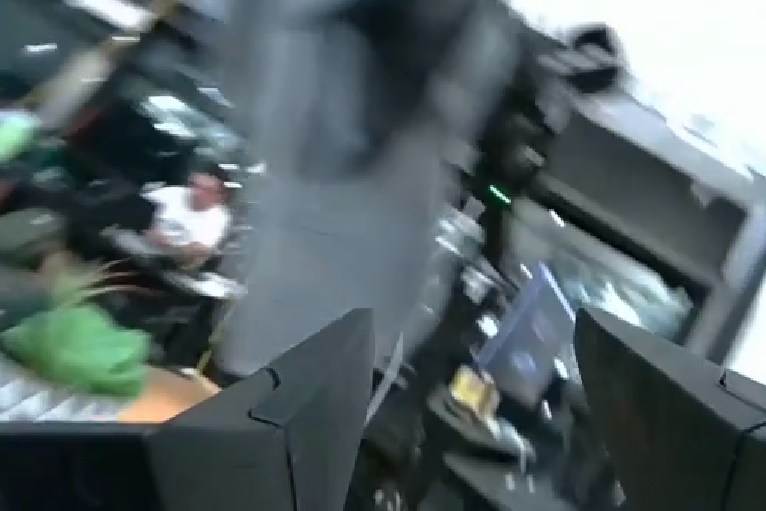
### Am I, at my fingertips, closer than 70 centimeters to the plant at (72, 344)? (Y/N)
Y.

